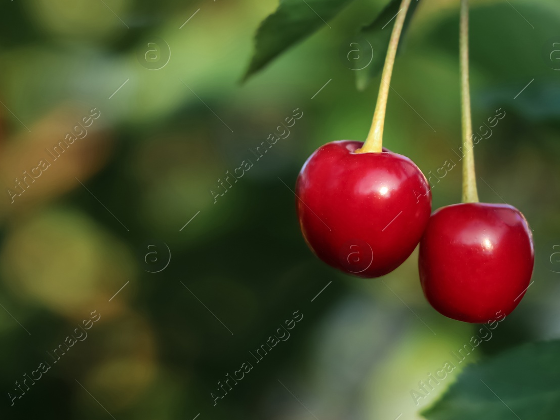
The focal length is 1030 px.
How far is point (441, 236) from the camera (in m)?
0.164
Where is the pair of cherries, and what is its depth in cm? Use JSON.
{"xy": [401, 218], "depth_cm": 15.7}
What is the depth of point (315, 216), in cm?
16.0
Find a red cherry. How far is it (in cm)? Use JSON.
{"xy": [361, 207], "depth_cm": 15.6}
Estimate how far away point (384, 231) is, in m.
0.156
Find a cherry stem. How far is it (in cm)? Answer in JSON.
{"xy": [465, 76], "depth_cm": 16.5}
